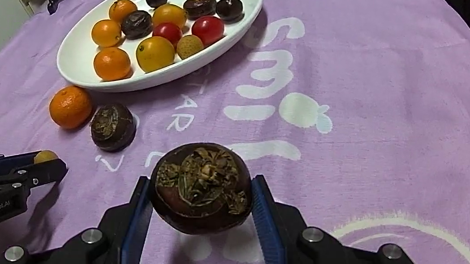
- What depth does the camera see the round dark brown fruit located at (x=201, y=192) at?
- 10 cm
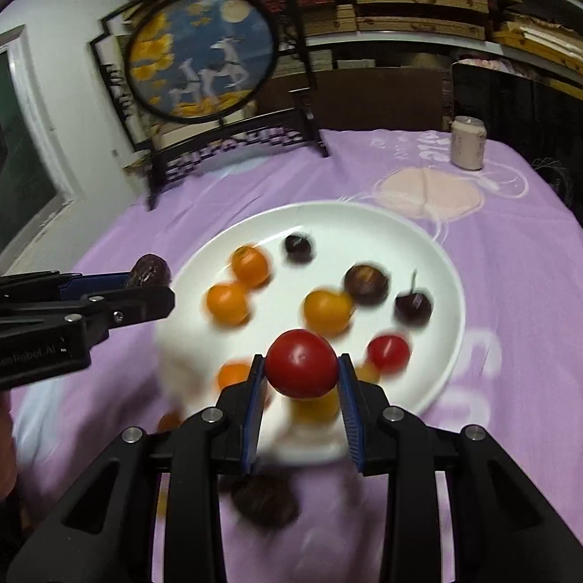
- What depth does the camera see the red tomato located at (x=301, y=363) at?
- 11 cm
